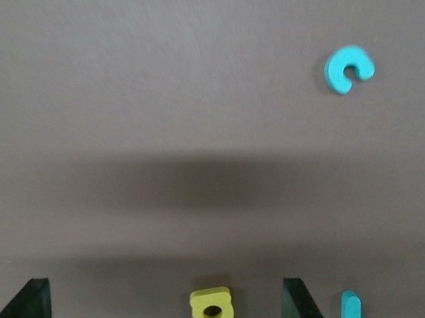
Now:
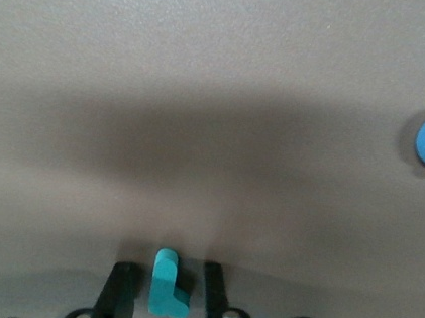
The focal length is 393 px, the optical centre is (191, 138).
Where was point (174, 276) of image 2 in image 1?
[359, 307]
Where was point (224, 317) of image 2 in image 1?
on the gripper
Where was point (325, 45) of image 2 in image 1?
[421, 144]
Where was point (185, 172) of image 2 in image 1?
[351, 236]
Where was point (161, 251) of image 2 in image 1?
[346, 291]
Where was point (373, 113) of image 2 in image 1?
out of view
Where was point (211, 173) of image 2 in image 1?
[367, 233]
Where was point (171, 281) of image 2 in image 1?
[357, 309]
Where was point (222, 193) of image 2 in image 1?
[376, 244]
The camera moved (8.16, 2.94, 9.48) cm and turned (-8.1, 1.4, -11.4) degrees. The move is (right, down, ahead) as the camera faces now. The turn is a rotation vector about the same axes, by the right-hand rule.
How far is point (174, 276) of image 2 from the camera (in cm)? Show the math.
Match in image 1: (359, 307)
Lens distortion: small
Corrected for the turn = (359, 307) rotated by (8.1, -1.4, 11.4) degrees = (310, 270)
Shift in x = 310 − 174 = 136 px
Pixels from centre = 310 − 191 = 119 px
Depth = (focal length × move right − pixels from centre × move ahead) ÷ shift = (393 × 8.16 − 119 × 9.48) ÷ 136 = (3206.88 − 1128.12) ÷ 136 = 2078.76 ÷ 136 = 15.3 cm
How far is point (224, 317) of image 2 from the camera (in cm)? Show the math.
Match in image 1: it moves with the camera, so can't triangulate
Estimated depth ≈ 11.7 cm
